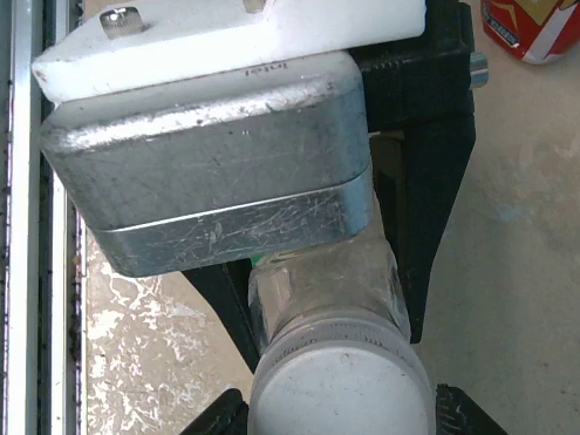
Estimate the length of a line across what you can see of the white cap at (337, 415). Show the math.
True span ~ 3.7 cm
Opposite edges: (249, 425), (434, 405)
Span in pixels = sqrt((434 - 249)**2 + (425 - 405)**2) = 186 px
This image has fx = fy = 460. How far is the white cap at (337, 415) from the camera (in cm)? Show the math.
Depth = focal length * true span / span in pixels = 460 * 3.7 / 186 = 9.2 cm
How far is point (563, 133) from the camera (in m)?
0.313
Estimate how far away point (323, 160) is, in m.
0.058
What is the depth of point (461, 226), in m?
0.292
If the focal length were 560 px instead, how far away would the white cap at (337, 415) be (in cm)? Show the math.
Depth = focal length * true span / span in pixels = 560 * 3.7 / 186 = 11.1 cm
